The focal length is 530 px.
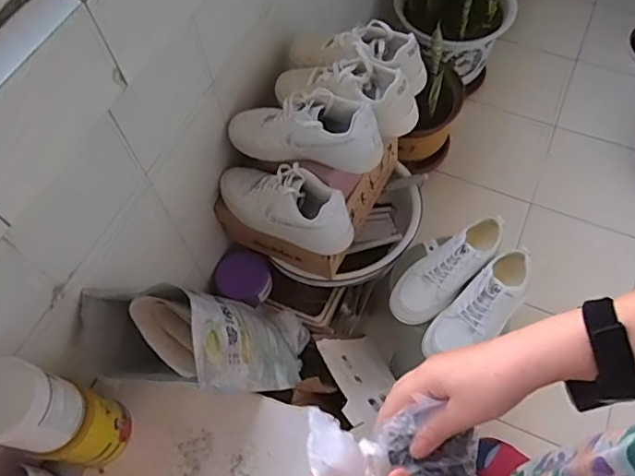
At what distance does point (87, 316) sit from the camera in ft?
2.540

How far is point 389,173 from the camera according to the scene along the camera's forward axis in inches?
45.62

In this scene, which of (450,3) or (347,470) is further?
(450,3)

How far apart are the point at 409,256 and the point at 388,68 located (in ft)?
1.337

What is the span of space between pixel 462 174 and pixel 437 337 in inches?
26.71

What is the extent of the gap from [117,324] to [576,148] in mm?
1477

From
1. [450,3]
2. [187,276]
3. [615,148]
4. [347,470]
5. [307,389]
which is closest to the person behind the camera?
[347,470]

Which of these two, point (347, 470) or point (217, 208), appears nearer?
point (347, 470)

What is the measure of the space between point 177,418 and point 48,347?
0.717 ft

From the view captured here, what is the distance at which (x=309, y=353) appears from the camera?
1058 millimetres

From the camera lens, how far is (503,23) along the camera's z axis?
1586mm

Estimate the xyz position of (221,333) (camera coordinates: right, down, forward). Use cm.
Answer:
(-13.6, 13.6, 76.0)

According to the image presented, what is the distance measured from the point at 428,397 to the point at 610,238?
126.3 centimetres

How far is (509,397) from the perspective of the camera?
39.1 centimetres

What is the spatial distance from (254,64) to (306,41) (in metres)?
0.121

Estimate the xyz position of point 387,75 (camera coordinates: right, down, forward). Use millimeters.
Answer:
(120, -281, 922)

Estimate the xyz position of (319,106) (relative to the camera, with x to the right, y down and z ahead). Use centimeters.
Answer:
(0.4, -21.6, 87.6)

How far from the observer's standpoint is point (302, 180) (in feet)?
3.011

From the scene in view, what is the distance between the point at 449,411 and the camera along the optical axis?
41.1cm

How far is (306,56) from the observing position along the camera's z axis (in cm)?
104.6

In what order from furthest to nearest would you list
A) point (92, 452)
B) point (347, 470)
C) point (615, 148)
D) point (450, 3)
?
point (615, 148) → point (450, 3) → point (92, 452) → point (347, 470)

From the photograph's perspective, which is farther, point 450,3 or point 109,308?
point 450,3

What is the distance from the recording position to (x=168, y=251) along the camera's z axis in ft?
3.144
